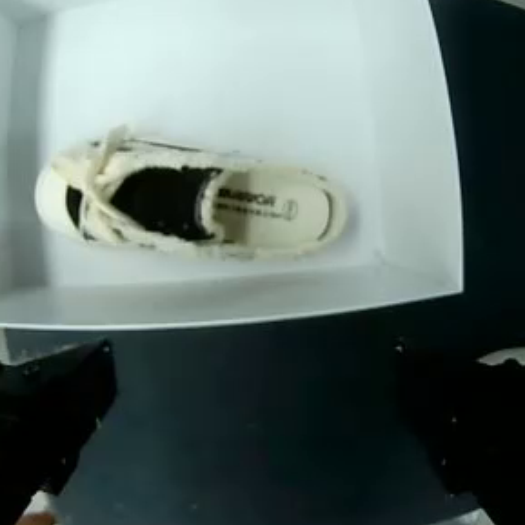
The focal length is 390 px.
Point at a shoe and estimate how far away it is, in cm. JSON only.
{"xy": [124, 189], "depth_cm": 28.5}
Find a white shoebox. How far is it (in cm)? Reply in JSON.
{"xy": [226, 20], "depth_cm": 34.0}
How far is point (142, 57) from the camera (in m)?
0.34
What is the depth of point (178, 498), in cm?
34.5
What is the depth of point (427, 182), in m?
0.24
